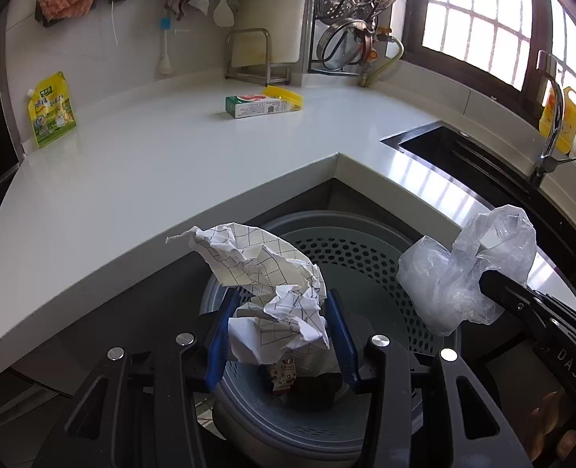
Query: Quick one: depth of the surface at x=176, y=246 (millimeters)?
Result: 185 millimeters
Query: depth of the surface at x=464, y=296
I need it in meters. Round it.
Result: 0.13 meters
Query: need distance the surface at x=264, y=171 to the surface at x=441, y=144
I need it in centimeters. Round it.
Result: 58 centimeters
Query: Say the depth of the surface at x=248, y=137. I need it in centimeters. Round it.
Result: 29 centimeters
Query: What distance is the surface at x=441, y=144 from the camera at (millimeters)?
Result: 538 millimeters
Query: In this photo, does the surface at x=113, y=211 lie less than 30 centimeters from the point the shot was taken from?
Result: yep
